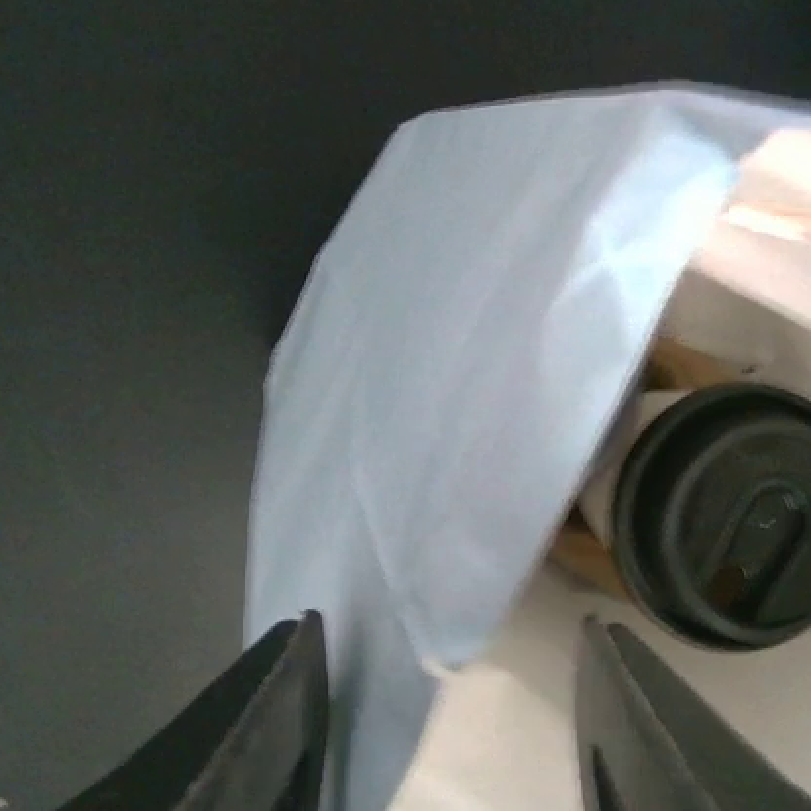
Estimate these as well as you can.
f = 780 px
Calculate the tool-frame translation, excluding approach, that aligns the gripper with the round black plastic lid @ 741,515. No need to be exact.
8cm right / 6cm down.
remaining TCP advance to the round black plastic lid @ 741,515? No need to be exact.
12cm.
